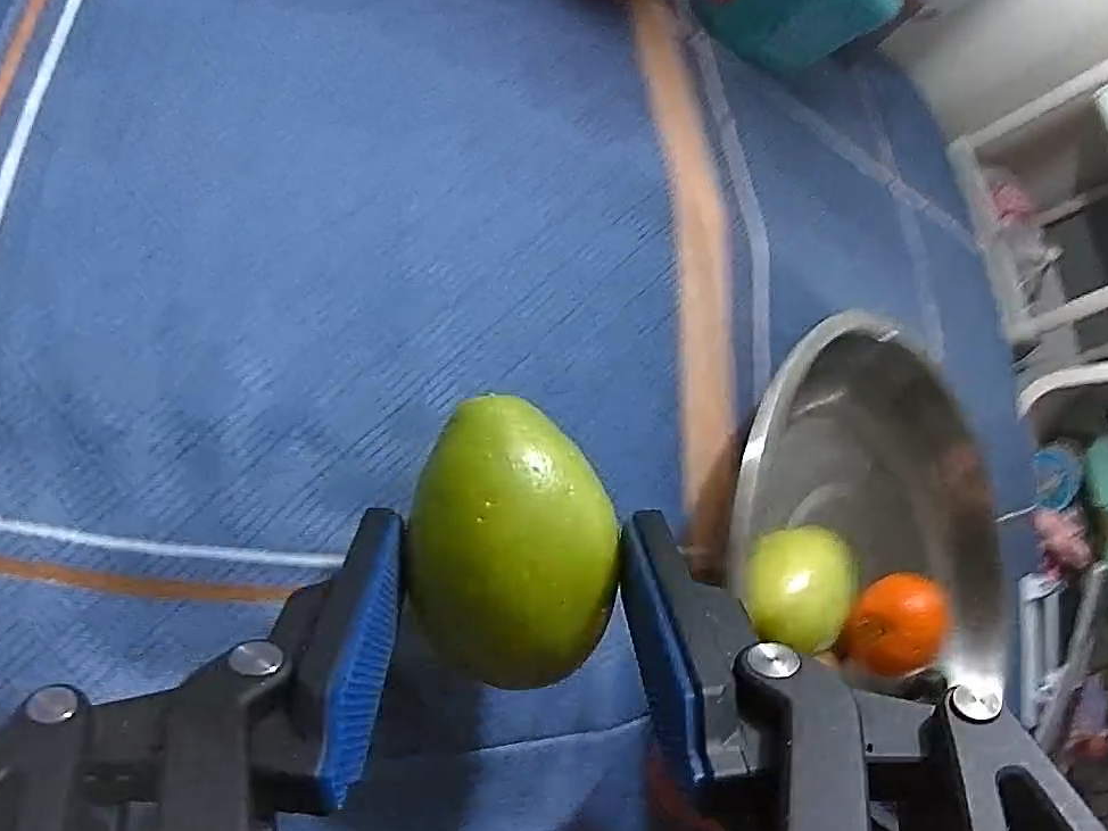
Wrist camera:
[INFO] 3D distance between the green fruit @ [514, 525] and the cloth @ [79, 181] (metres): 0.12
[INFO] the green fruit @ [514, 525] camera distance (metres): 0.10
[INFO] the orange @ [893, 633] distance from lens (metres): 0.21
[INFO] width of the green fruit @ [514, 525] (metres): 0.03
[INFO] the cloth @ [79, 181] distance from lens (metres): 0.13
